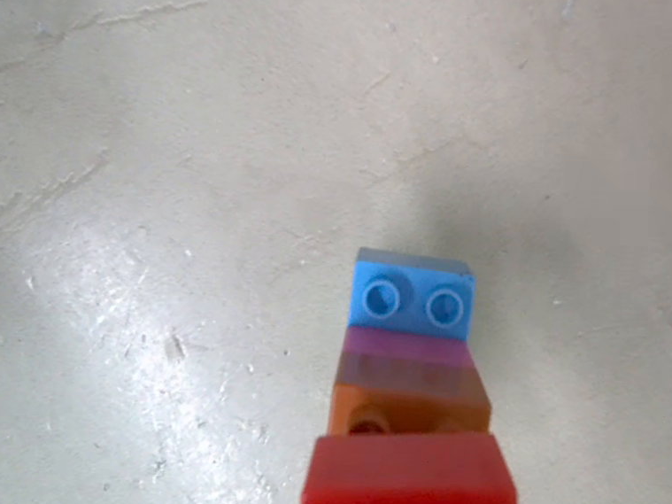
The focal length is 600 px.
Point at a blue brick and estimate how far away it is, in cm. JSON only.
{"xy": [413, 292], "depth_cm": 15.3}
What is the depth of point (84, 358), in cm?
21.1
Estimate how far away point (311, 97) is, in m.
0.204
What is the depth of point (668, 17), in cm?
20.7
